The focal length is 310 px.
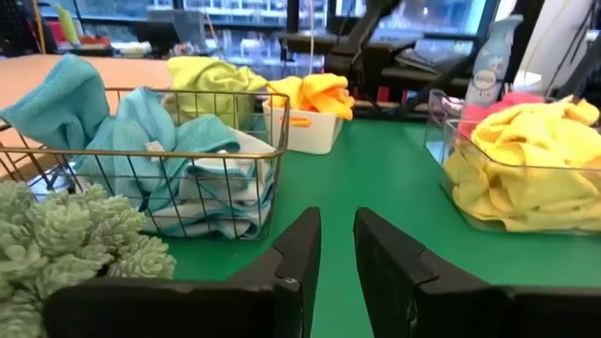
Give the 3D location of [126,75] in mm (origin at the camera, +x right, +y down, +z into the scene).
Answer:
(-594, -324, 1011)

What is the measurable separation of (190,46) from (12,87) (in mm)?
1475

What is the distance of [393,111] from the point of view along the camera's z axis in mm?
745

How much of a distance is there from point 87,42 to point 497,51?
8.314 ft

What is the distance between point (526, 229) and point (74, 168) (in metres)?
0.529

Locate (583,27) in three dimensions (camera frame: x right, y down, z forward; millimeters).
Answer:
(2581, -1329, 2777)

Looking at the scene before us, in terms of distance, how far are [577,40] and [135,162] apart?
3.919 m

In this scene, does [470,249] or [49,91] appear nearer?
[49,91]

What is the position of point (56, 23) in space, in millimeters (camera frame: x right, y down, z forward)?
(-1832, -1101, 2236)

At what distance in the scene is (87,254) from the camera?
0.170 meters

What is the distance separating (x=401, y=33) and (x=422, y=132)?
0.727 metres

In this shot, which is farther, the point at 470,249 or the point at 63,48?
the point at 63,48

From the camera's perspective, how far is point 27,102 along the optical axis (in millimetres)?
298

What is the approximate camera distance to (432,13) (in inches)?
126.24

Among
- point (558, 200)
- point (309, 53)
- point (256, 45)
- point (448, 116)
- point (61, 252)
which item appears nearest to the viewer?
point (61, 252)

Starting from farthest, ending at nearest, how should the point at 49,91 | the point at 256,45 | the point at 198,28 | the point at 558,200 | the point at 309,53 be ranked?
1. the point at 256,45
2. the point at 198,28
3. the point at 309,53
4. the point at 558,200
5. the point at 49,91

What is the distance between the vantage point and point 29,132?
31.0 centimetres

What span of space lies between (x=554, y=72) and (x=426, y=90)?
3.257 m

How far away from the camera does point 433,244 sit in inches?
14.35

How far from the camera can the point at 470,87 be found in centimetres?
63.8

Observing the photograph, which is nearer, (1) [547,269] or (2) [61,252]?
(2) [61,252]

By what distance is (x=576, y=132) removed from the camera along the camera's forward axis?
0.362 meters

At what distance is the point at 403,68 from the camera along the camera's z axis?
1010 millimetres
